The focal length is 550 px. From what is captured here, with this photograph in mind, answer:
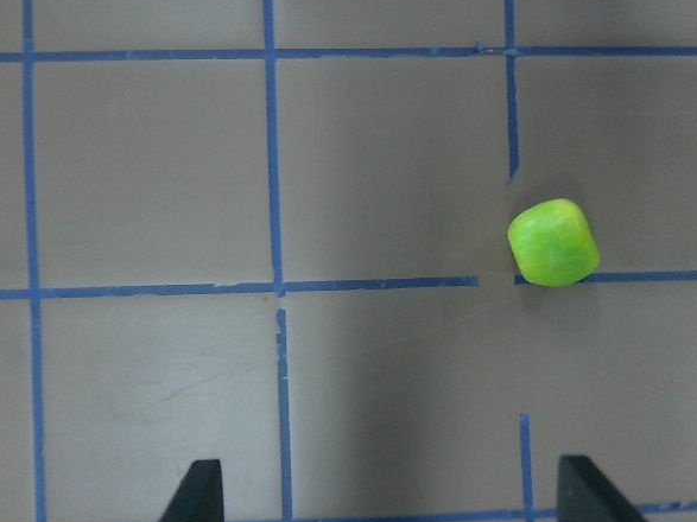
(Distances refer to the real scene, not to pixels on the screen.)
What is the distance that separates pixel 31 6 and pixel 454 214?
0.469 m

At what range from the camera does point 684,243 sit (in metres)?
0.566

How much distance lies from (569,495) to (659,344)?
49.8 cm

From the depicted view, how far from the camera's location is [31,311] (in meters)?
0.534

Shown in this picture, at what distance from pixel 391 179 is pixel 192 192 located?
19.8cm

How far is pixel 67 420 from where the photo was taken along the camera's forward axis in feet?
1.742

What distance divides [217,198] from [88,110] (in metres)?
0.154

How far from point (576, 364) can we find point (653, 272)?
0.407 ft

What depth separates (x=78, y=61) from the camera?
0.547 metres

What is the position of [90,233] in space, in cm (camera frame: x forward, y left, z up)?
(54.0, 25.3, 2.7)

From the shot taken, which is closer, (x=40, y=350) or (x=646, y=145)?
(x=40, y=350)

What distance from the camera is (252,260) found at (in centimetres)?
54.6

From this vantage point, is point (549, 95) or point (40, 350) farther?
point (549, 95)

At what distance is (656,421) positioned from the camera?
55.6cm

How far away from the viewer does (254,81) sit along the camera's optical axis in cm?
55.4

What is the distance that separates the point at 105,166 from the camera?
543 mm

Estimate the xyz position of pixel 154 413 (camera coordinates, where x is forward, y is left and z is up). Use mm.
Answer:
(535, 189, -149)

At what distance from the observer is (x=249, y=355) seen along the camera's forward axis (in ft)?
1.775

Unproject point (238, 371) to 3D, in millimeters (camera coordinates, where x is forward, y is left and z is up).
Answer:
(540, 109, -109)

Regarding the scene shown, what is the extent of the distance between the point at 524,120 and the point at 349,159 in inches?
7.19
